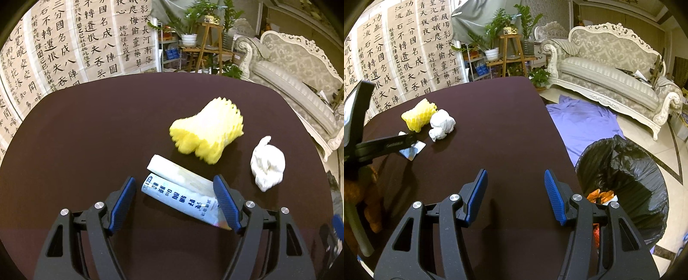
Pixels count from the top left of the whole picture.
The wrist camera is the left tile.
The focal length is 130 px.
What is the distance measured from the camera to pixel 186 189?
107 mm

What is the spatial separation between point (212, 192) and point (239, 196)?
0.03 m

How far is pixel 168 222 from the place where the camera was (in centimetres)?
9.8

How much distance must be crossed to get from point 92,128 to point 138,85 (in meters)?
0.12

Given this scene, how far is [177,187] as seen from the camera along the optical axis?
108 mm

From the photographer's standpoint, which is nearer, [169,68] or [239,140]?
[239,140]

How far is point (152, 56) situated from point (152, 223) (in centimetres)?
116.7

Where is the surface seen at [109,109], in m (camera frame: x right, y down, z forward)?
(-0.104, -0.058, 0.189)

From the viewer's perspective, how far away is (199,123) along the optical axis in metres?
0.11

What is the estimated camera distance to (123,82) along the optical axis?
0.24 metres

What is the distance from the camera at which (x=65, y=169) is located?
12.3 cm

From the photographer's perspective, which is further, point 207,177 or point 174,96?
point 174,96

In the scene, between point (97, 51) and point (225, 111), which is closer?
point (225, 111)

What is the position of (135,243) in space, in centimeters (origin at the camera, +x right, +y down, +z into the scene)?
(-3.2, 8.3, 8.5)

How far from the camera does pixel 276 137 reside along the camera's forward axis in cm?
15.5

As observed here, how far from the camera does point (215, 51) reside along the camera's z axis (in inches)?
38.48

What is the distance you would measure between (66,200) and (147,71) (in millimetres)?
1137

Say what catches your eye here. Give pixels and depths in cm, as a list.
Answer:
- wrapper (180,200): 10.1 cm
